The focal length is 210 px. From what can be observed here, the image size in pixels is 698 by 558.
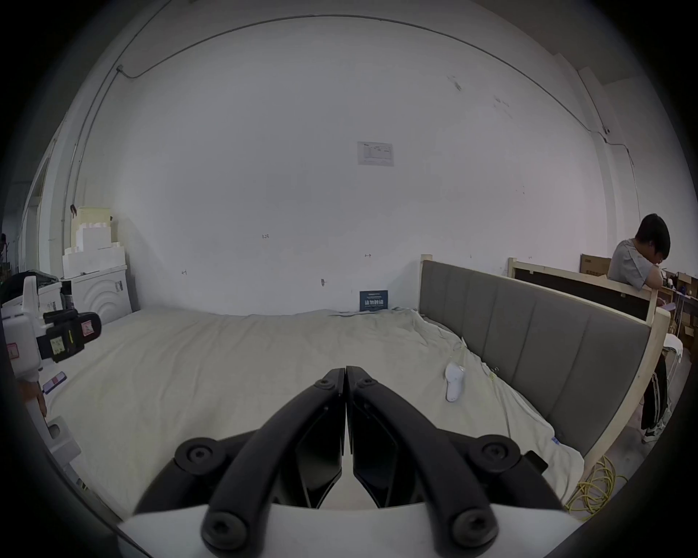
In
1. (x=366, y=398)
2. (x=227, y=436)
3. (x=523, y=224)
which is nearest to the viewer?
(x=366, y=398)

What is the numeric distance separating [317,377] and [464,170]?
152.5 centimetres

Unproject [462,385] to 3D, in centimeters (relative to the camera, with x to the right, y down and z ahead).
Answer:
(32.6, 30.7, 48.8)

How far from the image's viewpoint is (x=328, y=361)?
67.8 centimetres

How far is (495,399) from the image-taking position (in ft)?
1.325

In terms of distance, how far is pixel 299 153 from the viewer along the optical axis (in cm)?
108.5

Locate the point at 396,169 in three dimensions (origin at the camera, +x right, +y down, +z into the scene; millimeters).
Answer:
(293, -686, 1150)

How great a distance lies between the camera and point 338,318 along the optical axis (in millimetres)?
1116

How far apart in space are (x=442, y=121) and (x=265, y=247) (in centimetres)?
150.6

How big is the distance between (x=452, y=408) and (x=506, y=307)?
12.77 inches

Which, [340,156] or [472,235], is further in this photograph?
[472,235]

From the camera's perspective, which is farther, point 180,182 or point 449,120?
point 449,120

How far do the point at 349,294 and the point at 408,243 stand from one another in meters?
0.484

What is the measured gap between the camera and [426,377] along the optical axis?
556mm

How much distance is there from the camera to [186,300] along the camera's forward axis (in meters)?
1.172

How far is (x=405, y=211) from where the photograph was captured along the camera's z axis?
1204 mm

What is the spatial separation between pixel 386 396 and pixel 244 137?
1.528 meters

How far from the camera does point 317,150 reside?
1.092 meters

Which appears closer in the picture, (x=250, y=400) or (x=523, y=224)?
(x=250, y=400)

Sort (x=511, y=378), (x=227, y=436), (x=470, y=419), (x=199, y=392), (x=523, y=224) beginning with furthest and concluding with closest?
(x=523, y=224) > (x=199, y=392) > (x=511, y=378) > (x=470, y=419) > (x=227, y=436)

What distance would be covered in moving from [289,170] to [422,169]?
2.741ft

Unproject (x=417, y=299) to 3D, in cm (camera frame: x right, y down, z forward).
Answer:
(44.5, 12.9, 130.5)

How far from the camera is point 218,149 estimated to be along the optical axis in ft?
3.338
